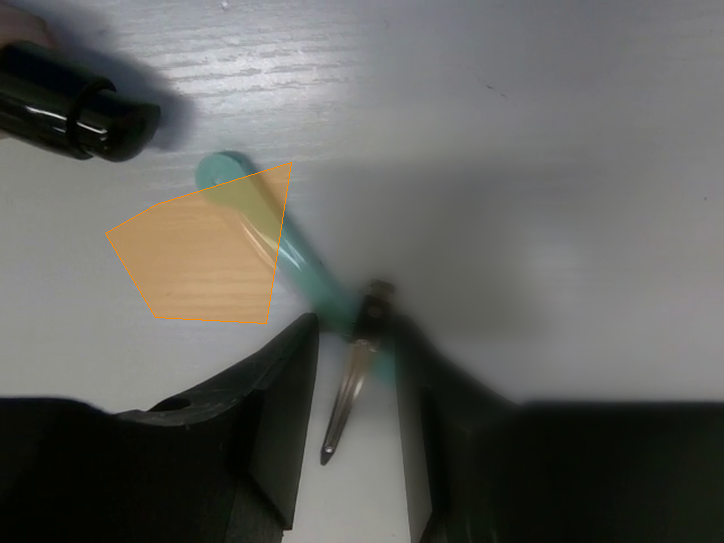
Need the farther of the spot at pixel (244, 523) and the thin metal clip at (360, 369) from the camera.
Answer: the thin metal clip at (360, 369)
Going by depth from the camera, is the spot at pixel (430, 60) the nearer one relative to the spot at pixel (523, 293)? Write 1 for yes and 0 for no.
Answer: 1
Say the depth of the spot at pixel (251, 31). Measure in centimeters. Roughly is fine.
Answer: roughly 12 centimetres
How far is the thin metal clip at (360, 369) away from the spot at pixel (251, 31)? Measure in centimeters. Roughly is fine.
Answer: roughly 11 centimetres
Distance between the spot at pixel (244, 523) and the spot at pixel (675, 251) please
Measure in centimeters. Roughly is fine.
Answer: roughly 14 centimetres
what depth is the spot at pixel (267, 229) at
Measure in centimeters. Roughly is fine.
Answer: roughly 14 centimetres
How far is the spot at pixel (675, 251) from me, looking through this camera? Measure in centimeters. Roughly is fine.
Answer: roughly 13 centimetres
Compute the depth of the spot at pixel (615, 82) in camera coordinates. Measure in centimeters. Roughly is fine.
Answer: roughly 12 centimetres
